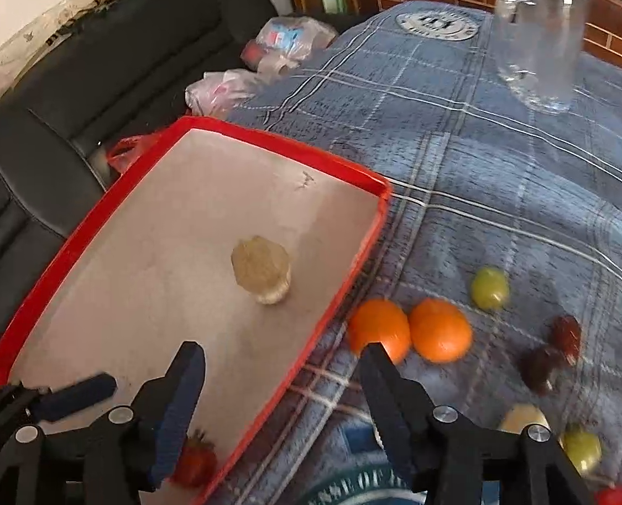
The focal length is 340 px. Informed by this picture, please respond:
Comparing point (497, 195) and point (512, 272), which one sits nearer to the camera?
point (512, 272)

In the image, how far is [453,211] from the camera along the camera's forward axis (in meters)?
0.232

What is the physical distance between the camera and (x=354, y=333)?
0.175 metres

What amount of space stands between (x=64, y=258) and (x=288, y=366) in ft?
0.655

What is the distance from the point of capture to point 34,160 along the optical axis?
609 mm

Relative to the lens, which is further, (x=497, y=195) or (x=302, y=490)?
(x=497, y=195)

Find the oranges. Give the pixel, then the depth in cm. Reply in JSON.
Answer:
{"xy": [409, 329], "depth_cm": 17.3}

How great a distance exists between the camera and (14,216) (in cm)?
60.2

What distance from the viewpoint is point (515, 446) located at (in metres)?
0.064

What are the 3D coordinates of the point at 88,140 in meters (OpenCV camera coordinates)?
(-0.564, -0.296, 0.706)

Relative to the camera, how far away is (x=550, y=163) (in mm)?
244

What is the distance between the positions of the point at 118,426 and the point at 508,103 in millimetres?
405

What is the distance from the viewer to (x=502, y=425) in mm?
143

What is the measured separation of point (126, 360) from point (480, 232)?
261 mm

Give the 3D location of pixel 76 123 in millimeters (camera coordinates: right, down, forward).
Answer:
(-591, -339, 672)

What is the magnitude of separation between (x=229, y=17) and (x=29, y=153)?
74.2cm

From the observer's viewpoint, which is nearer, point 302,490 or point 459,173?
point 302,490

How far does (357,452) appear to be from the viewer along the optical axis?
0.159 m
